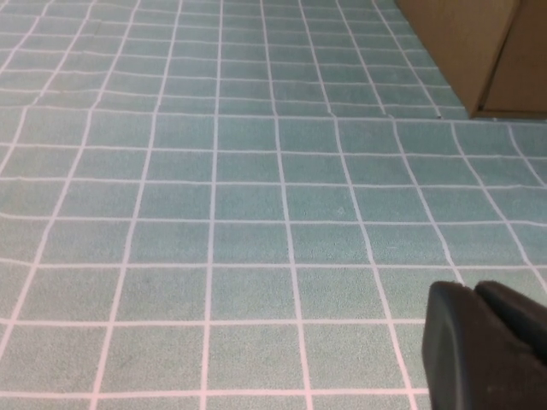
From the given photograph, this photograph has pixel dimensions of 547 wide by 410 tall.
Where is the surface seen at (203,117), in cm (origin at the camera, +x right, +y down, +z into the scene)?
(-5.0, -7.4, 40.7)

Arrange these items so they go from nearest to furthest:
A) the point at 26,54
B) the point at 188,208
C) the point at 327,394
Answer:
the point at 327,394
the point at 188,208
the point at 26,54

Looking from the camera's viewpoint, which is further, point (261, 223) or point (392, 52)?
point (392, 52)

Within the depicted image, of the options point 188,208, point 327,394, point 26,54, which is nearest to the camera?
point 327,394

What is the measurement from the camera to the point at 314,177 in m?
0.357

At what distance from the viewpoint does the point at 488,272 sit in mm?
298

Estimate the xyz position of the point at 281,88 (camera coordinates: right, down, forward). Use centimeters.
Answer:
(1.2, -10.8, 45.3)

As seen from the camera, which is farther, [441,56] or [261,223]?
[441,56]

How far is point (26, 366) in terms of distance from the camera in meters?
0.233

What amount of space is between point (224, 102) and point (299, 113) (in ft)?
0.206

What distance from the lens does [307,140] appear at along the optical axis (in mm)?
391

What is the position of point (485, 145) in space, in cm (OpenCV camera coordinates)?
(16.6, -5.1, 40.1)

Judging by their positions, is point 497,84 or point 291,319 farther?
point 497,84

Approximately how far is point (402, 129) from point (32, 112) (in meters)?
0.286

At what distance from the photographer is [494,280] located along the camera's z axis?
29.3 cm

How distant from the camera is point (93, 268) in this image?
28.0cm

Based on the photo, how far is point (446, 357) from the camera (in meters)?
0.098

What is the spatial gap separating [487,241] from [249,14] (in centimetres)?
38.7

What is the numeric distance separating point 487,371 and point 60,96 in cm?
41.0

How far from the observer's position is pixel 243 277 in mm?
282

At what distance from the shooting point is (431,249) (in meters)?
0.309

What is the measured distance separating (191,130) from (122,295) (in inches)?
6.43

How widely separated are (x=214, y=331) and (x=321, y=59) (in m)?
0.333
